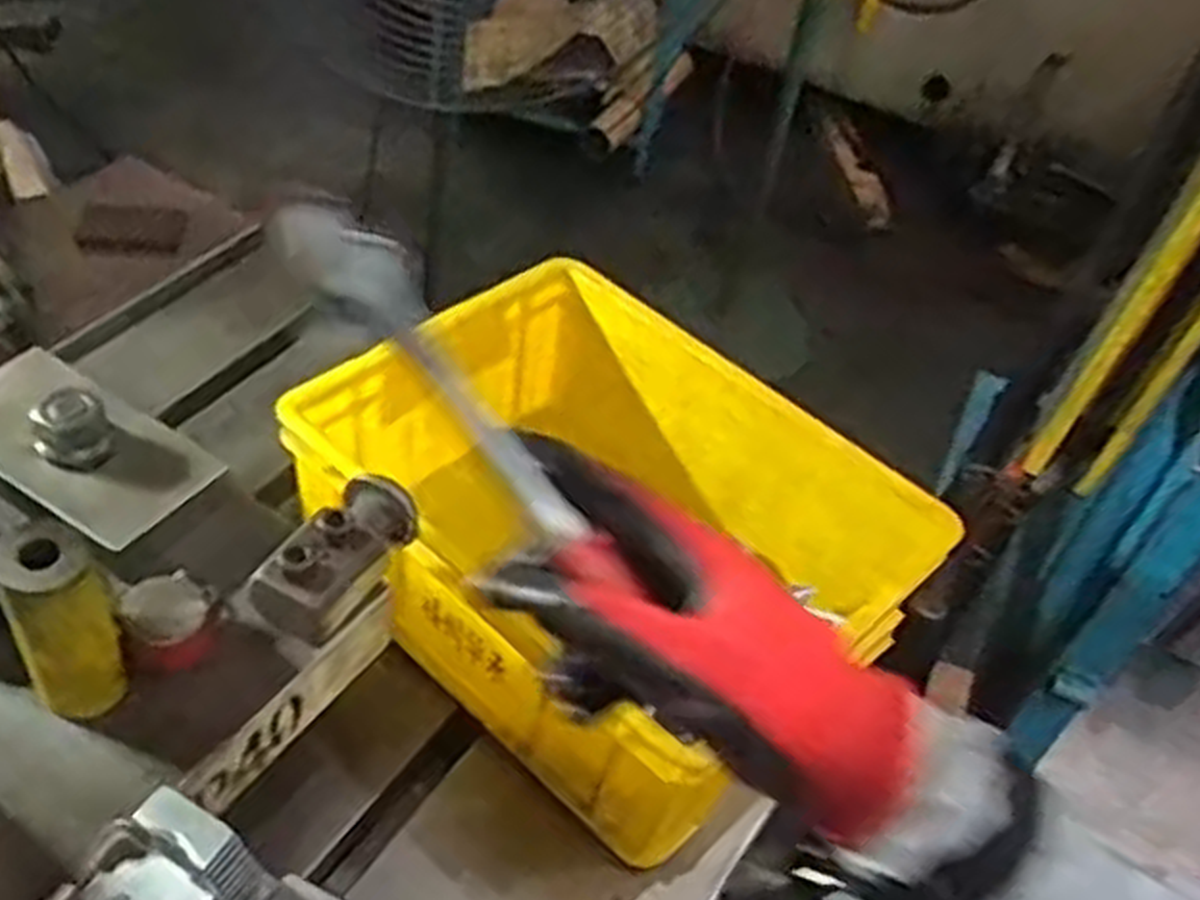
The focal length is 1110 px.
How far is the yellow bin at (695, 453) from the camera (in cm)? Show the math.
Endpoints: (280, 397), (706, 824)
Actual size ≈ 37.6 cm
Size in pixels = √((706 − 280)² + (824 − 397)²) = 603 px
Depth = focal length × actual size ÷ size in pixels = 1110 × 37.6 ÷ 603 = 69.2 cm
